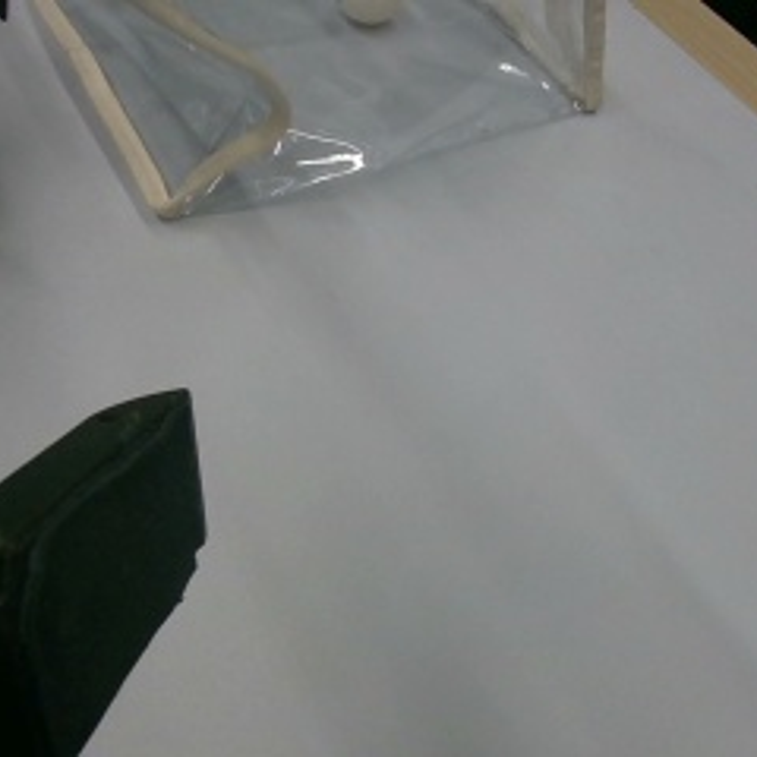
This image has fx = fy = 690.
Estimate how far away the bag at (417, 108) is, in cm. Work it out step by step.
True span: about 25.5 cm
Edges: (93, 108), (594, 108)
Span in the image = 594 - 93 = 501 px
Distance = focal length * true span / span in the image = 690 * 25.5 / 501 = 35.1 cm
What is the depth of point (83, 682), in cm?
6.5
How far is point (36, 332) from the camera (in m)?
0.254
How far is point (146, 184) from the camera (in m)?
0.291
